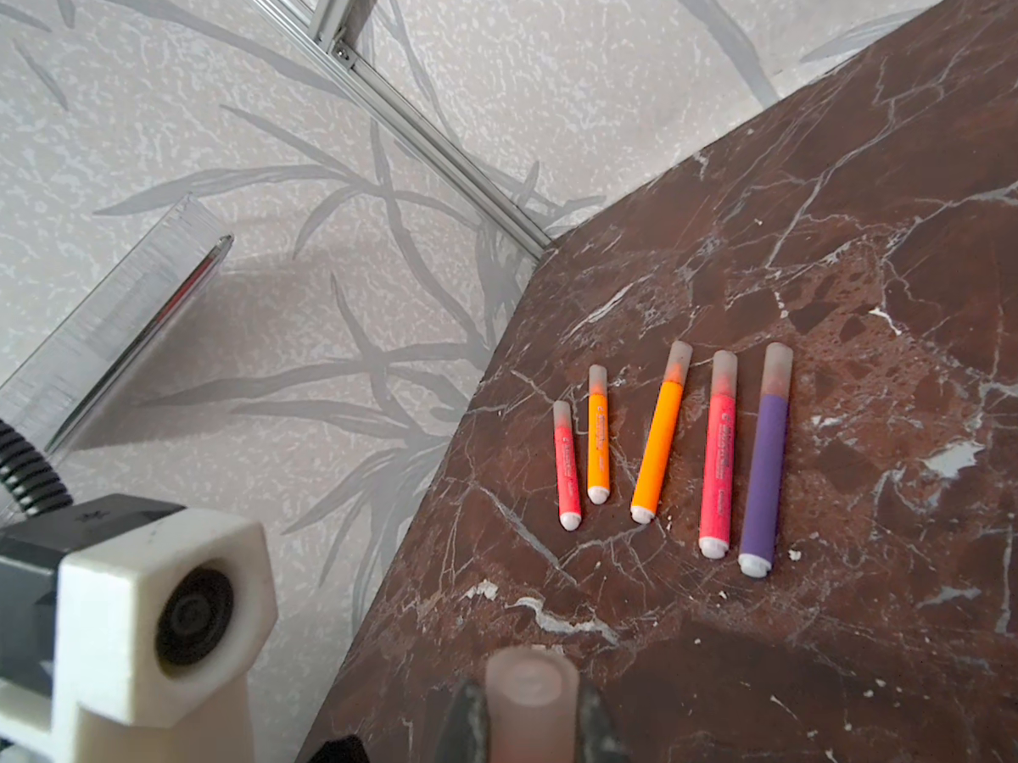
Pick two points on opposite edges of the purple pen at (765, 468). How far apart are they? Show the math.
Actual span ~ 13.4 cm
Edges: (753, 576), (780, 343)
Span in pixels = sqrt((780 - 753)**2 + (576 - 343)**2) = 235 px
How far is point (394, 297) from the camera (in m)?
0.77
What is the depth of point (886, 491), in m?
0.26
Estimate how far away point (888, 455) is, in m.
0.27
